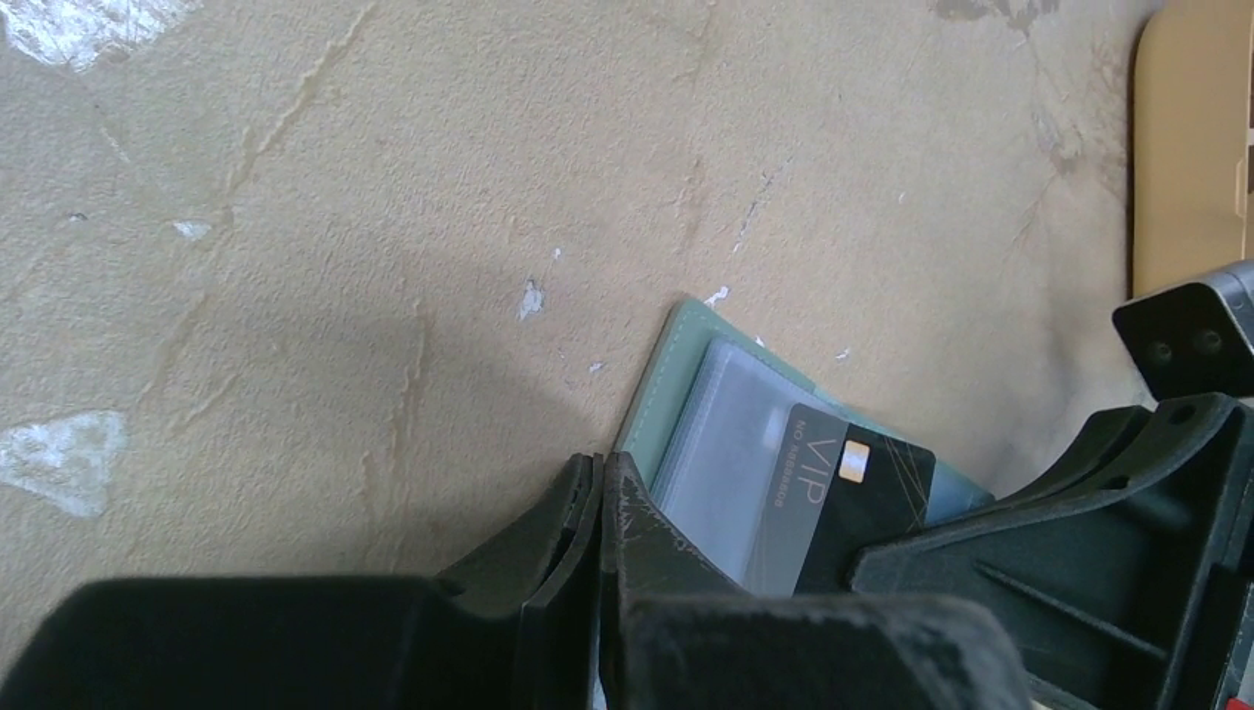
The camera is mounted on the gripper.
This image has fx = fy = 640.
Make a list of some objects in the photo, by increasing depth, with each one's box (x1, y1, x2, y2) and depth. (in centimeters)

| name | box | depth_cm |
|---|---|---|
| black VIP card | [745, 404, 935, 596] | 18.2 |
| tan plastic bin | [1133, 0, 1254, 296] | 28.0 |

